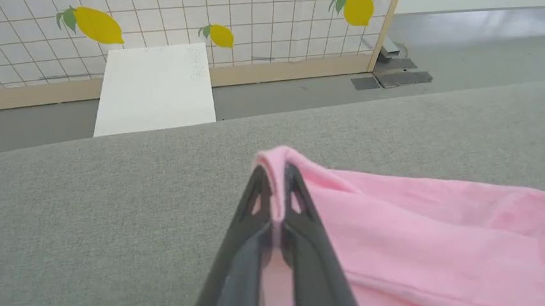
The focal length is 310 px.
- If you measured straight from pixel column 354, row 140 to pixel column 390, row 91 with a ruler, what would you get in centimeters?
- 67.3 cm
- What is the distance between the camera and pixel column 379, row 93 in centimeters?
- 88.1 cm
- How much farther from the camera is pixel column 390, row 91 than pixel column 354, row 140 in centimeters?
- 60.0 cm
- What's the z-distance of pixel column 36, row 208 from the camera in centimeters?
- 23.1 cm
- camera to pixel column 491, row 240 distance pls
(in centimeters)
- 22.1 cm
- Give me the direct distance from pixel column 491, row 240 to pixel column 202, row 206. (in centimeters)
- 21.1 cm
